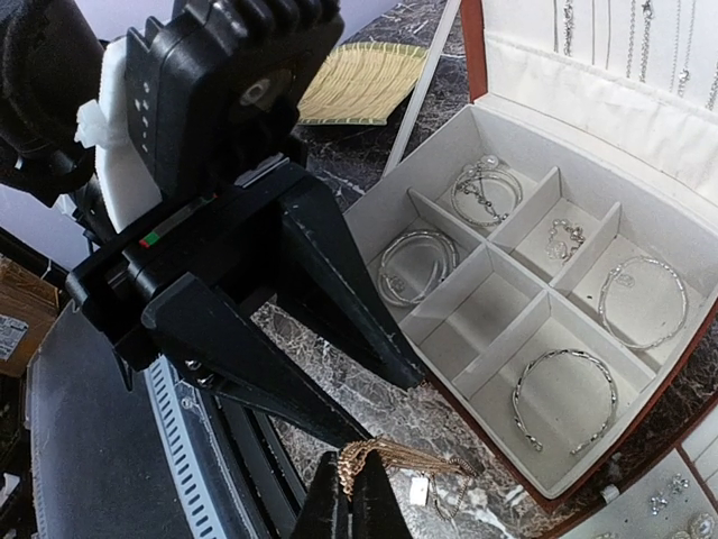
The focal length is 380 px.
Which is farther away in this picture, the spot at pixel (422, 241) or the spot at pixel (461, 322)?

The spot at pixel (422, 241) is deeper.

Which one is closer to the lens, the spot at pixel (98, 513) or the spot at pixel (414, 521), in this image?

Going with the spot at pixel (414, 521).

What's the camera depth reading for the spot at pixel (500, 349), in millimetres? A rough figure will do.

That's 210 millimetres.

